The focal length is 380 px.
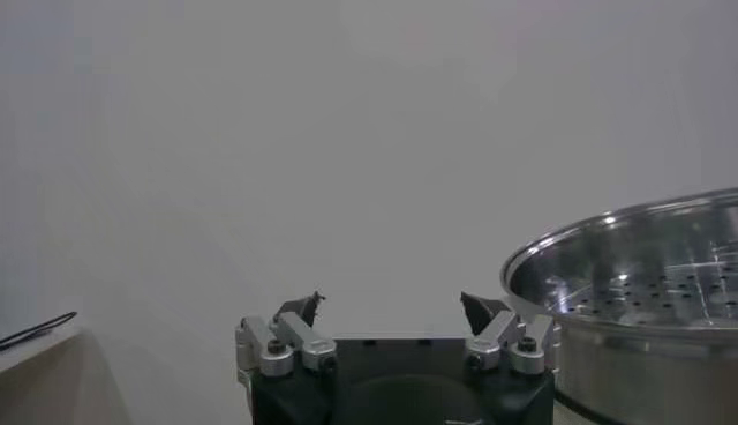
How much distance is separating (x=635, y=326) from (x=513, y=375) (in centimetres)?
10.7

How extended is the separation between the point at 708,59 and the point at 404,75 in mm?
424

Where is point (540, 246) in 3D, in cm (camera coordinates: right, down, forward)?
(17.3, 3.3, 38.6)

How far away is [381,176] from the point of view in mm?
559

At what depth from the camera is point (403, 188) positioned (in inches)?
22.10

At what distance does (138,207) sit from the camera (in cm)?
57.8

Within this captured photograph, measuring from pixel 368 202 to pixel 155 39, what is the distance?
0.38 m

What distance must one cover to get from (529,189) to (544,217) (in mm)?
49

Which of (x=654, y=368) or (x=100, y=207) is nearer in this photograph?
(x=654, y=368)

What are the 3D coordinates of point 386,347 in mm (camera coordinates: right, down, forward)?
(7, 59, 167)

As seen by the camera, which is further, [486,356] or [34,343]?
[34,343]

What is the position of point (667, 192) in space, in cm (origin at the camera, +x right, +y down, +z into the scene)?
(44.0, -3.2, 55.7)

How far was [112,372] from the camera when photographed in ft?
2.07

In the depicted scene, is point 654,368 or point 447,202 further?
point 447,202

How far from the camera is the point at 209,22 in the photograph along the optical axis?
1.740ft

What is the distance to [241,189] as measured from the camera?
22.35 inches

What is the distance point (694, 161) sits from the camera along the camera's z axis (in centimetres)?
54.8

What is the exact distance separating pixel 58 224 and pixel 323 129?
1.456 ft

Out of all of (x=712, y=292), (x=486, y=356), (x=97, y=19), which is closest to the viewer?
(x=486, y=356)

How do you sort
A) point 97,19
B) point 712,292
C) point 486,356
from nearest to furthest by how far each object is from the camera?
point 486,356
point 712,292
point 97,19

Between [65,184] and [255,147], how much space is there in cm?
30.4

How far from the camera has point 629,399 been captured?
0.720 ft

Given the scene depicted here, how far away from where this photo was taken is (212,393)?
0.63 m
